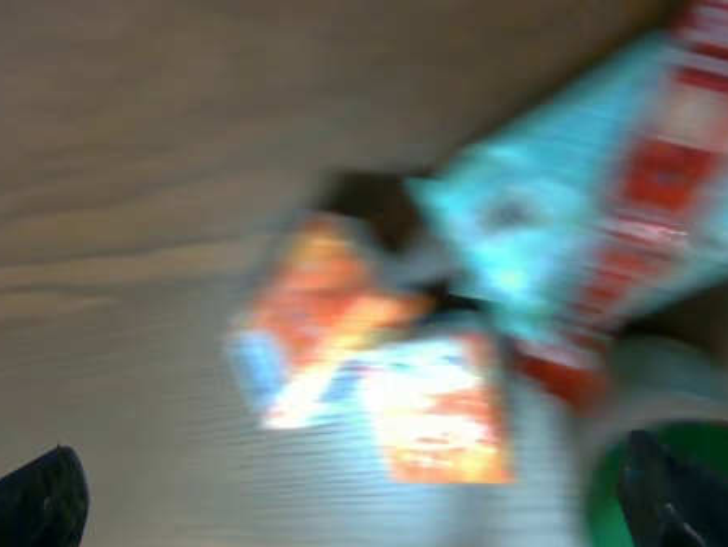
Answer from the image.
### Is the gripper lined up with the pale green packet at (513, 201) to within 3cm?
No

### Along the approach vector, what's the offset from the TCP to the pale green packet at (513, 201)?
Something like 10.6cm.

